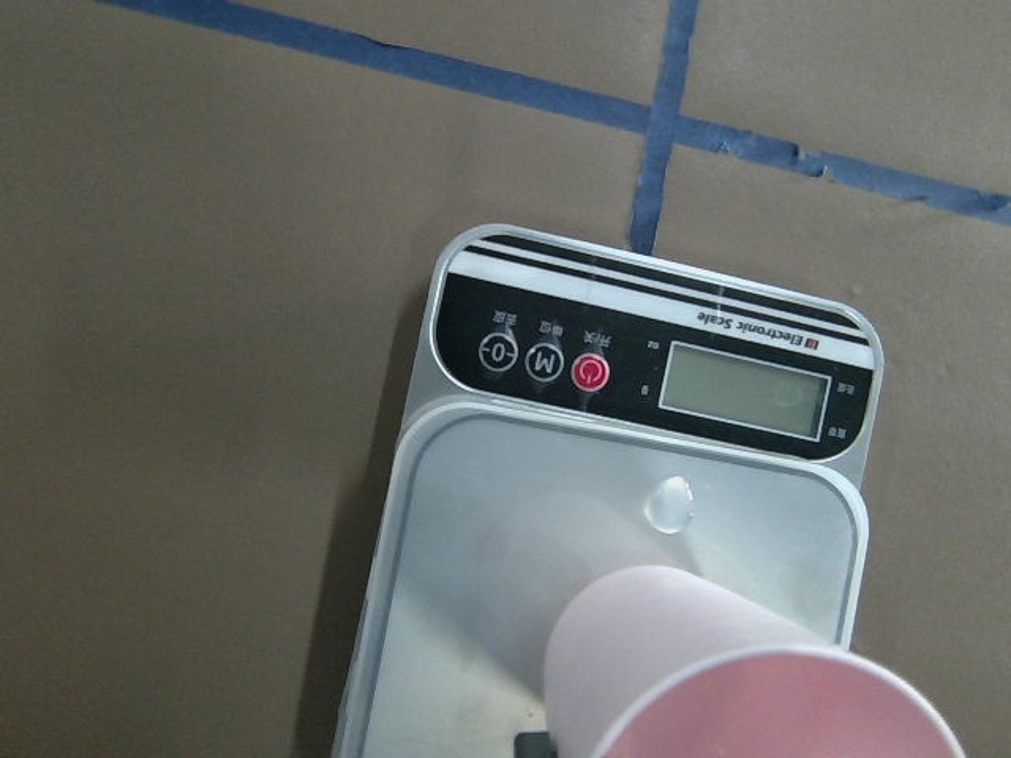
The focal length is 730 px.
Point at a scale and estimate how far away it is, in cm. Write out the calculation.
Location: (620, 409)
Edges: (390, 484), (858, 583)
Size in the image = sqrt((858 - 390)**2 + (583 - 484)**2) = 478 px
True size ~ 15.0 cm
Distance = focal length * true size / size in the image = 730 * 15.0 / 478 = 22.9 cm
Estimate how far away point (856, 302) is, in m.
0.255
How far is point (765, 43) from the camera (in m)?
0.249
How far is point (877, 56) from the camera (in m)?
0.254
